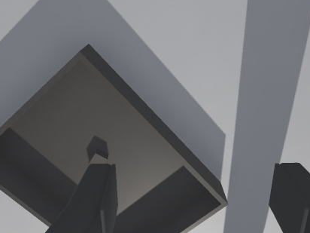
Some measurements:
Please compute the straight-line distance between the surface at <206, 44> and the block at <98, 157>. 0.207 m.
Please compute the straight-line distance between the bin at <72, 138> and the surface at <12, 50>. 0.135 m.
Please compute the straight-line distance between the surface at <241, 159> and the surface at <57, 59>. 0.287 m.
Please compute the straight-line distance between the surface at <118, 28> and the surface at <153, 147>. 0.166 m.
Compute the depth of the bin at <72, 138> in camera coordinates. 0.429 m.
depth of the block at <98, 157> 0.425 m.
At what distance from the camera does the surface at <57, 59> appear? 0.391 m.
